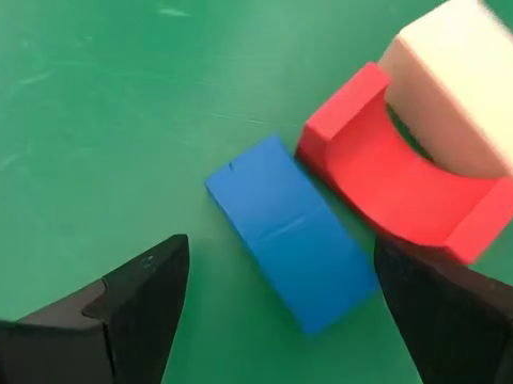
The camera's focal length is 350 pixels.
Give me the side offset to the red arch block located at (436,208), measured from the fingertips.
Maybe 4.7cm right.
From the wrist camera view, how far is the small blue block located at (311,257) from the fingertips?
It measures 1.0cm.
